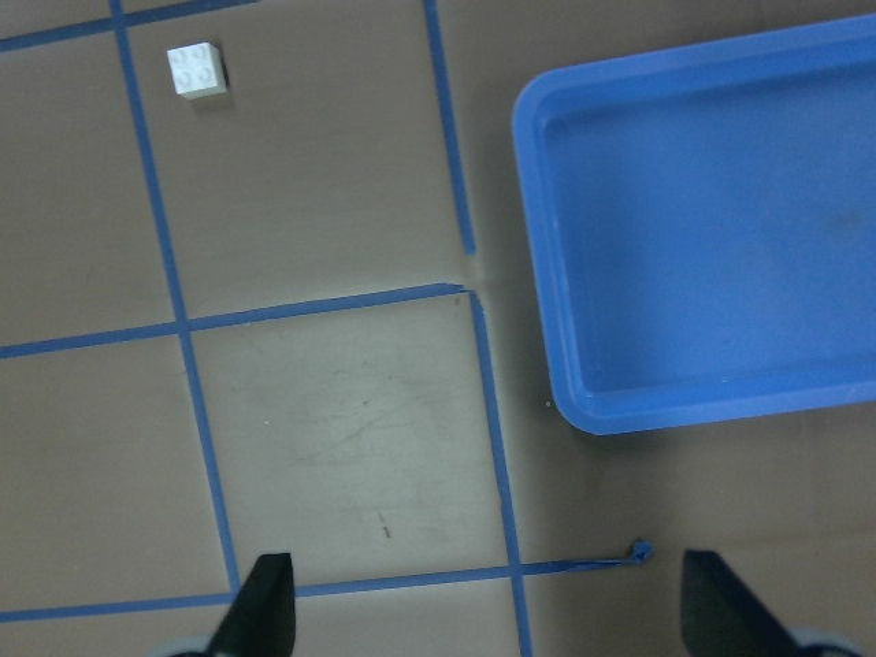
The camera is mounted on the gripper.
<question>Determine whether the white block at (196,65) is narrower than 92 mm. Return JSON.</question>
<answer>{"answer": true}</answer>
